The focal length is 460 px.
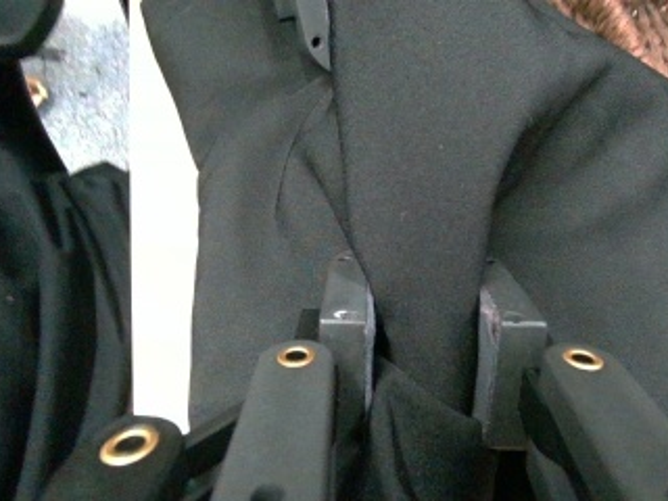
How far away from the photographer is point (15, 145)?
1.524 feet

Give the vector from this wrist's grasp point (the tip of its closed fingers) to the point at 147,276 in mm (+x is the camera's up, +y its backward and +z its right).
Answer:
(-8, -156, -123)

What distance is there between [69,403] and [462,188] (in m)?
0.29

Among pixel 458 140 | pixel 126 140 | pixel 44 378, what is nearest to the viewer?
pixel 458 140

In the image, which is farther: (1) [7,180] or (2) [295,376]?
(1) [7,180]

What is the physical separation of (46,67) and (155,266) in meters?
1.23

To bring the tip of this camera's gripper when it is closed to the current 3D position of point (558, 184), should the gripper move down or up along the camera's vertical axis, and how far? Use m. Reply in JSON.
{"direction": "up", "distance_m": 0.020}

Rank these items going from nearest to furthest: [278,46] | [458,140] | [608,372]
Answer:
[608,372], [458,140], [278,46]

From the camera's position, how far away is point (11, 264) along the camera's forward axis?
315 mm

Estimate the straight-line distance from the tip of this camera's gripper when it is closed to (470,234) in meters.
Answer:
0.03

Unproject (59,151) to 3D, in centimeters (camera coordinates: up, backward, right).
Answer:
(23.4, -111.3, -64.4)

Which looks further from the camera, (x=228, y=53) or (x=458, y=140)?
(x=228, y=53)

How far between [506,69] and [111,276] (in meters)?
0.33

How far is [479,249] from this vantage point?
7.9 cm

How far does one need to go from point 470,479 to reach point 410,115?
6.5cm

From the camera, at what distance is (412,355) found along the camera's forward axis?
8.2cm

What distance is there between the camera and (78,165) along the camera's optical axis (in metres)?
1.10

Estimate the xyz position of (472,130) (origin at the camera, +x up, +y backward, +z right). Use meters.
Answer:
(0.022, -0.083, 0.026)

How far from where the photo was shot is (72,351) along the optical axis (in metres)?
0.30

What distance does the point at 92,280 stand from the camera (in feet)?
1.11

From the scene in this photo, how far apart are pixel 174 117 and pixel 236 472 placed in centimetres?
30.1

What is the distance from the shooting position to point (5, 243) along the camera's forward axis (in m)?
0.32

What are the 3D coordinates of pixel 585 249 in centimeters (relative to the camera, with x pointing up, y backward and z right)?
(0.0, -9.0, 5.2)

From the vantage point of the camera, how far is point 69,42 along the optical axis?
1.24 metres

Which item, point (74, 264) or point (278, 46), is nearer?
point (278, 46)

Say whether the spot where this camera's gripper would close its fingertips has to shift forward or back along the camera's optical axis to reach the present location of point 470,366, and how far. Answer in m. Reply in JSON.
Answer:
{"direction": "back", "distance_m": 0.031}
